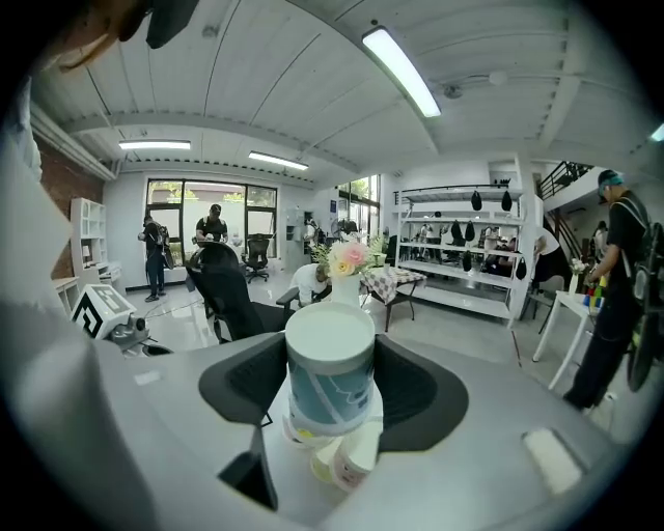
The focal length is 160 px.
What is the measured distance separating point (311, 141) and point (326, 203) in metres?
3.002

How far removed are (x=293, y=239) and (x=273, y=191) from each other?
1.681m

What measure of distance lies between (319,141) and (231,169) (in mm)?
2462

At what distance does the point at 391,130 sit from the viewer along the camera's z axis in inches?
80.53

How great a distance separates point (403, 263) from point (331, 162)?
256.7 centimetres

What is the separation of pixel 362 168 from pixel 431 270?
2.899 metres

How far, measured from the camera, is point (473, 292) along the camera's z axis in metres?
2.233

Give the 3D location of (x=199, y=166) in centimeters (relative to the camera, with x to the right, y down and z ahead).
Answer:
(-316.7, -220.3, 274.5)

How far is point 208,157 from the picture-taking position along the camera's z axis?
8.405 ft

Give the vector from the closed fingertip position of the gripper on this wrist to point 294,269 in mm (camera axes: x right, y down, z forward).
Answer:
(-1142, 255, 4485)

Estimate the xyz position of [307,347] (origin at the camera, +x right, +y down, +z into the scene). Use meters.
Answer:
(-0.013, 0.045, 0.073)

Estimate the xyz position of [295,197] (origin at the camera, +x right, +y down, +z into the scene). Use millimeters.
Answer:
(-1197, -1957, 4755)

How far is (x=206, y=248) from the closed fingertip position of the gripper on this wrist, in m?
0.878

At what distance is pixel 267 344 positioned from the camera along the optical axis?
7.2cm

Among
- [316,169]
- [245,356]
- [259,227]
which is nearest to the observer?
[245,356]

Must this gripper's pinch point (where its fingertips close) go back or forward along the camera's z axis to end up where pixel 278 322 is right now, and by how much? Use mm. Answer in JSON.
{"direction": "forward", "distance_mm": 991}

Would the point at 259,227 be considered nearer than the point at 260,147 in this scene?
No

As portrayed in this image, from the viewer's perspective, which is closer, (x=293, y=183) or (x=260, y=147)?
(x=260, y=147)

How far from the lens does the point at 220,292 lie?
0.740 metres

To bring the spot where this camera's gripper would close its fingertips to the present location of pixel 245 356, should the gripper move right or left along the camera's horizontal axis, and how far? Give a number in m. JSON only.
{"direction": "left", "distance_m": 0.033}

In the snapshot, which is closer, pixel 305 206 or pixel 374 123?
pixel 374 123

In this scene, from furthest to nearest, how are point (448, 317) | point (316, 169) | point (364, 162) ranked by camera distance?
point (316, 169), point (364, 162), point (448, 317)

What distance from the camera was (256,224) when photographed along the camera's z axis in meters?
4.371

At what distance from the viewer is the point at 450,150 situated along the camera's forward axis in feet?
7.005

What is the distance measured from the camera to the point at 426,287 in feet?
8.837

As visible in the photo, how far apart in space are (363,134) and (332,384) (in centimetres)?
315.5

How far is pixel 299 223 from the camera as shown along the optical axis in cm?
446.0
